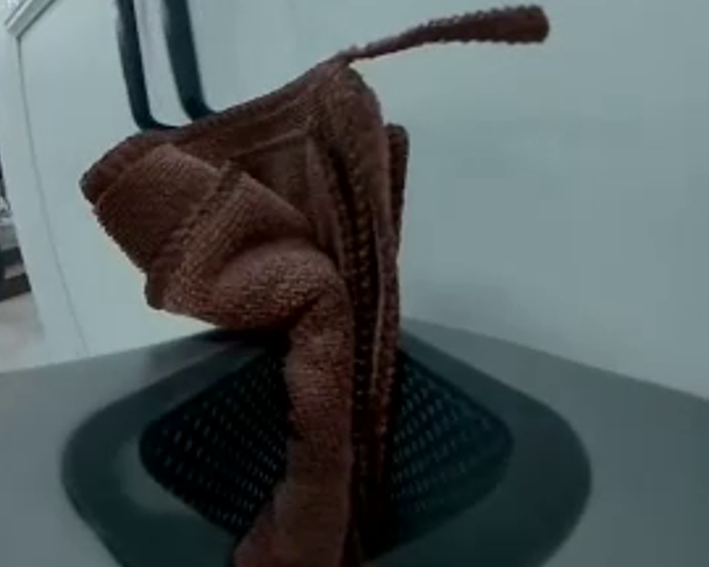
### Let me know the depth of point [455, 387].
It's about 0.078 m away.

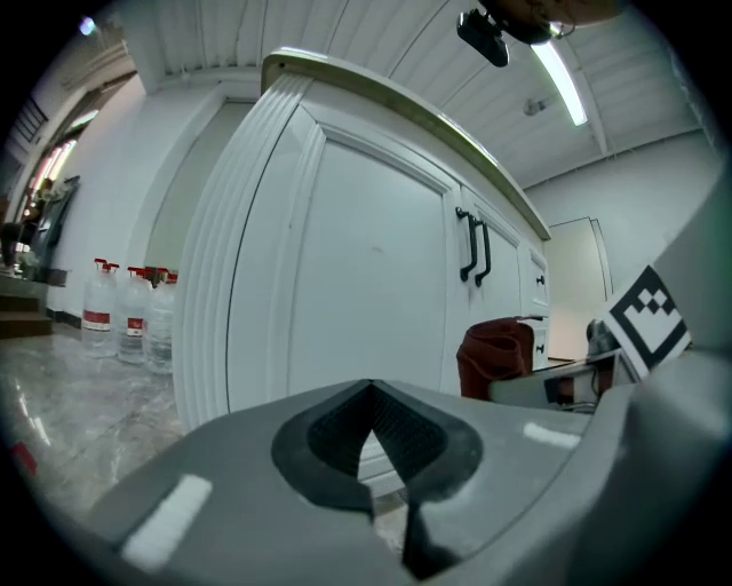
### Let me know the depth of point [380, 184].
It's about 0.192 m away.

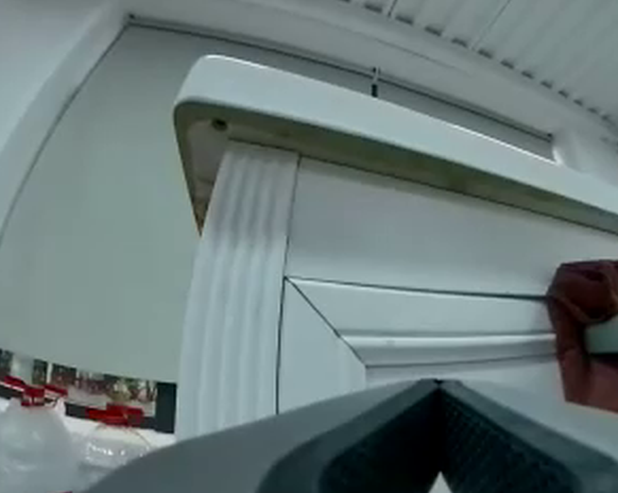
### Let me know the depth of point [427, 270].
It's about 0.221 m away.

